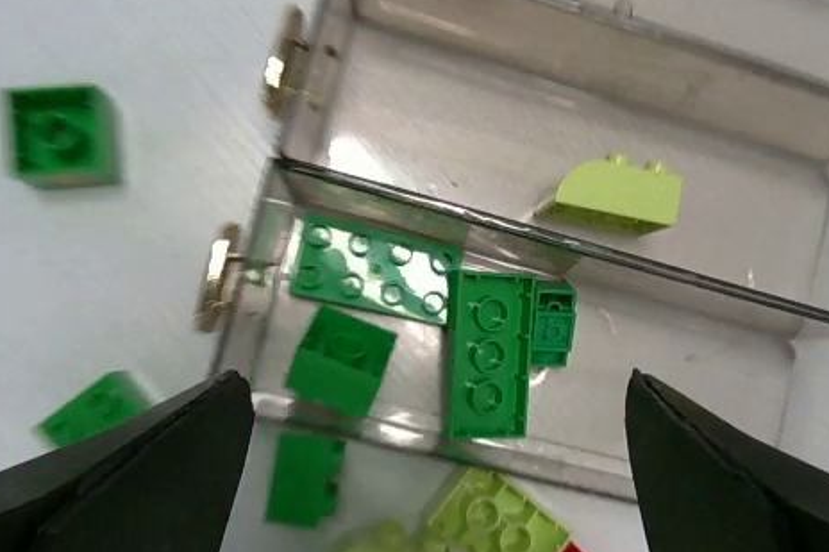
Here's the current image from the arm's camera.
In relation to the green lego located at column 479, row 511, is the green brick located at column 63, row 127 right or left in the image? Left
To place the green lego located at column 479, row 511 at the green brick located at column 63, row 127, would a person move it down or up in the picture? Up
